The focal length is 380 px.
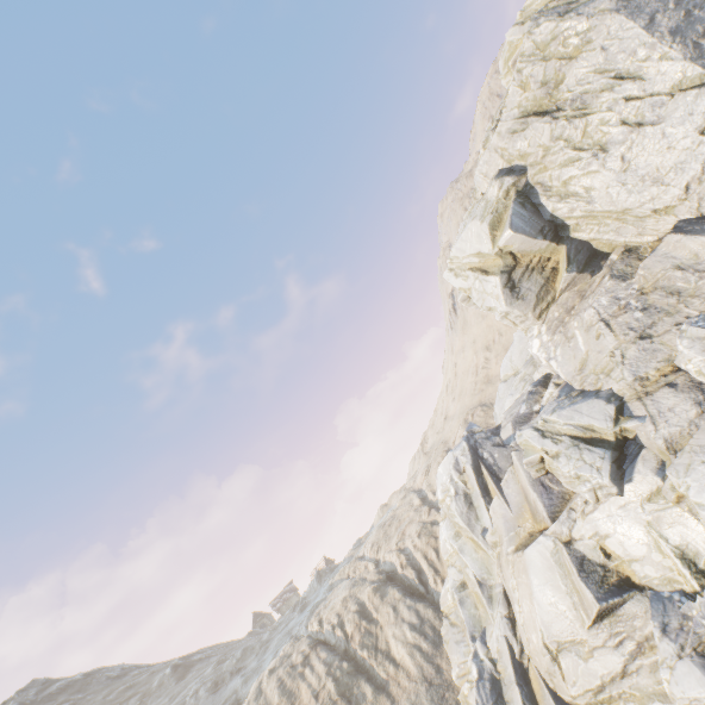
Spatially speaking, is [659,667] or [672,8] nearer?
[659,667]

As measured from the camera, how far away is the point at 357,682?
25.9 m

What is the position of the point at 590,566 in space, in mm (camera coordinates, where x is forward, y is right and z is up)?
(16385, 10393, -9356)

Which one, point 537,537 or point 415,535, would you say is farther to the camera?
point 415,535

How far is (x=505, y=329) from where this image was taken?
51413 mm

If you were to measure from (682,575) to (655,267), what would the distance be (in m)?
13.3

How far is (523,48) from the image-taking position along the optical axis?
21556 millimetres

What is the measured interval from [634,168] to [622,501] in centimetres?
1544

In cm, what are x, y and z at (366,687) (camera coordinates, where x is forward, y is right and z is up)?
(2512, 94, -2268)

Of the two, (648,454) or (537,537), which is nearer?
(648,454)

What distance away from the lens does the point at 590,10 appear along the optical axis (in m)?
18.5

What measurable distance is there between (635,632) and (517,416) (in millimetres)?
11973

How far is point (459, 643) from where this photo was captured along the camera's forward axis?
2242 centimetres

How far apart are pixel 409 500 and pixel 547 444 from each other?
32.6 metres

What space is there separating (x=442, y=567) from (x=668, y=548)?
59.7 feet

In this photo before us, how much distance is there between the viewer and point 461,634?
74.2ft

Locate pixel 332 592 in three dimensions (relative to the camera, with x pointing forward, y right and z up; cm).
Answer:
(4370, -227, -2805)

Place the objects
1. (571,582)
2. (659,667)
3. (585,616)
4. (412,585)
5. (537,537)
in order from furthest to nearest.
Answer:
1. (412,585)
2. (537,537)
3. (571,582)
4. (585,616)
5. (659,667)

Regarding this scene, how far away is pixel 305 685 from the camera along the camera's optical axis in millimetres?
28702

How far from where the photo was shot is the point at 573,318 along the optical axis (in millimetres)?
22169

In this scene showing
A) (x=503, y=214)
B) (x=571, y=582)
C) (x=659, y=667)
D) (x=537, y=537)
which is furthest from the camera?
(x=503, y=214)

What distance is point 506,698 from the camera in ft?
57.3

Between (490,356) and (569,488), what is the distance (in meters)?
35.6
